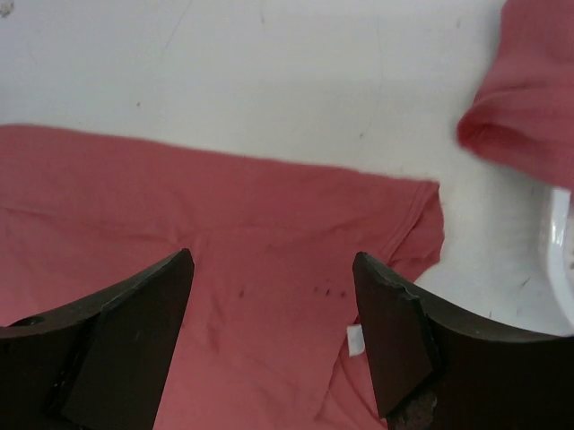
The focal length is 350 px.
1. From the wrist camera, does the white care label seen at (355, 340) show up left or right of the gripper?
Right for the white care label seen at (355, 340).
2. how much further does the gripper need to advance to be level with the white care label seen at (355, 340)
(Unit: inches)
I'd say 1.6 inches.
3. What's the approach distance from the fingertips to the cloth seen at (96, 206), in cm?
About 19.9 centimeters along the axis.
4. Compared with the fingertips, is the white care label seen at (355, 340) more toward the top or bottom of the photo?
The white care label seen at (355, 340) is closer to the bottom edge than the fingertips.
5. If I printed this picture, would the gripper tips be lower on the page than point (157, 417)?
No.
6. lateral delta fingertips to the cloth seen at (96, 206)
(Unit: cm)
Maybe 22.8 centimeters left.
